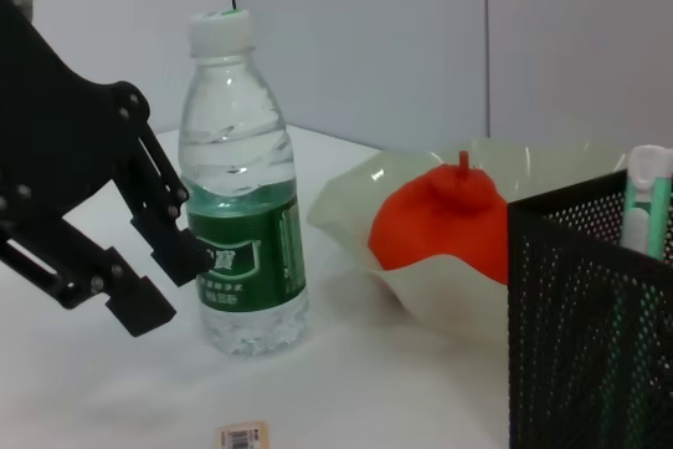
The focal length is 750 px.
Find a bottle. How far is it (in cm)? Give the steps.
Location: (241, 200)
Edge pixels: (216, 13), (263, 354)
Size in the image = sqrt((263 - 216)**2 + (354 - 13)**2) = 344 px
Physical size ~ 18.0 cm
Depth = focal length * physical size / size in the image = 750 * 18.0 / 344 = 39.2 cm
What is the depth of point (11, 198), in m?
0.262
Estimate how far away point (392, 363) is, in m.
0.385
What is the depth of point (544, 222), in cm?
25.4
